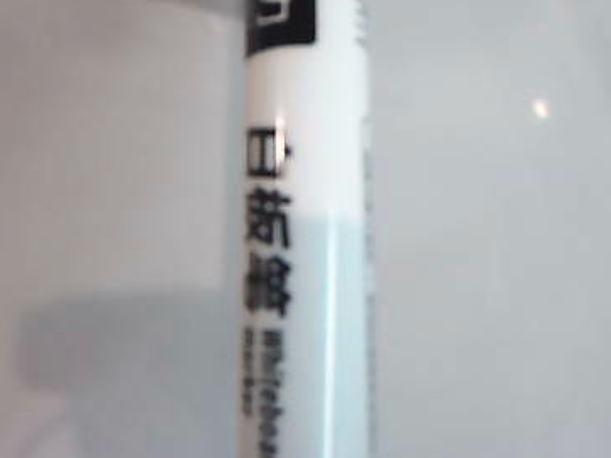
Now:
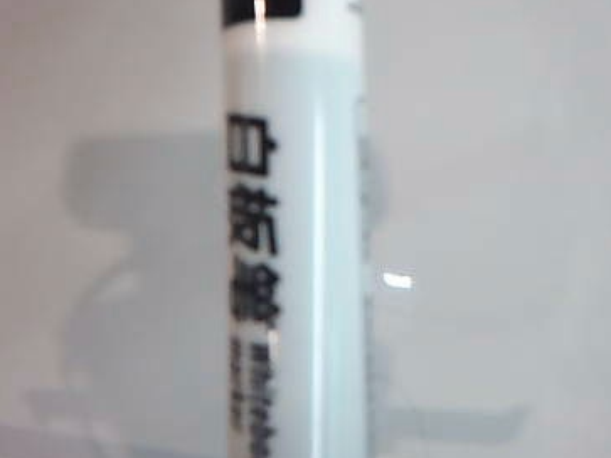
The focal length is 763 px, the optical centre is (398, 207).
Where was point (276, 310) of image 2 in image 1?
moved
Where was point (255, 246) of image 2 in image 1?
moved
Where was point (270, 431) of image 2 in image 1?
moved
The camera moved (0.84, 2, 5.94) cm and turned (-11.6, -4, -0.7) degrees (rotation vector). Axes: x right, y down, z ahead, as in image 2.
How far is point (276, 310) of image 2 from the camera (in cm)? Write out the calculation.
Match in image 1: it moved, so can't triangulate
Depth by eye ≈ 8.3 cm
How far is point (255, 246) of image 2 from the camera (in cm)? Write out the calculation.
Match in image 1: it moved, so can't triangulate
Depth by eye ≈ 8.4 cm
